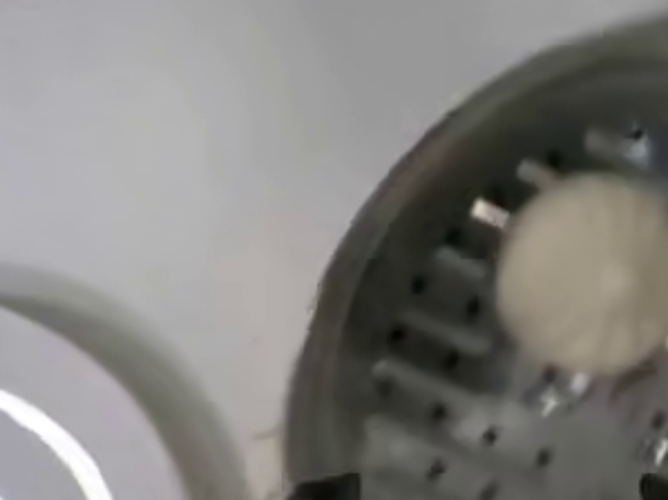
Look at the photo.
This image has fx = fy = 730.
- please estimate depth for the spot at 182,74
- around 0.457 meters
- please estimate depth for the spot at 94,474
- around 0.455 meters
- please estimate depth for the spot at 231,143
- around 0.455 meters
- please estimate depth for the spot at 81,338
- around 0.463 meters
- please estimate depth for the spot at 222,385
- around 0.456 meters
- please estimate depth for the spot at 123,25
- around 0.459 meters
